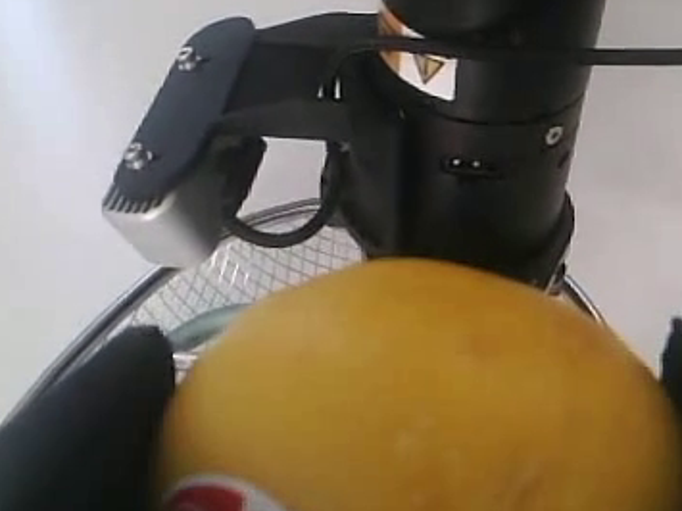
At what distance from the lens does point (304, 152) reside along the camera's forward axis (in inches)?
19.28

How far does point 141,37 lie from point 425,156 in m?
0.338

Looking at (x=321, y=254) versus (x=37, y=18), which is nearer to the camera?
(x=321, y=254)

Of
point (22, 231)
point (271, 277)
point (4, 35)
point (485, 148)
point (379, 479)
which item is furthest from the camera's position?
point (4, 35)

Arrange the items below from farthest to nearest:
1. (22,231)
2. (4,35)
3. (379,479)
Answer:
(4,35) > (22,231) > (379,479)

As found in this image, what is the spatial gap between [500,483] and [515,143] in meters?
0.182

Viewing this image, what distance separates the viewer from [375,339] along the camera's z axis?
9.7 cm

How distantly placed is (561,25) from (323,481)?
6.94 inches

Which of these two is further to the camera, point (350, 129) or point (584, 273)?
point (584, 273)

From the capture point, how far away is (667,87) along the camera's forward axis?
0.497 metres

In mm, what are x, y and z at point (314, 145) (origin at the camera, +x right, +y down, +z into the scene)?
(-14, -58, 492)

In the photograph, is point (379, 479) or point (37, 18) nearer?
point (379, 479)

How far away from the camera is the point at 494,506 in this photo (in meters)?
0.082

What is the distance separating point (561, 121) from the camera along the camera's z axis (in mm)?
258

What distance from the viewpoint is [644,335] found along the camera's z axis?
40.2 cm

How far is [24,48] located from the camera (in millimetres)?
557

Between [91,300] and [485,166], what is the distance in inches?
9.04

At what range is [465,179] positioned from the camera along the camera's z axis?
0.265m

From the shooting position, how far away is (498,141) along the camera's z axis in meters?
0.254

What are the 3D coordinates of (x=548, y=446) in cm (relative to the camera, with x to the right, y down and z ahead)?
(1.9, 1.7, 8.9)

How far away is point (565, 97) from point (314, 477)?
0.187 m

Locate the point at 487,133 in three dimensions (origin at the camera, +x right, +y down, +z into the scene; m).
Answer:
(0.040, -0.033, 0.252)

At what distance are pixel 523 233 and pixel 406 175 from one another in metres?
0.042
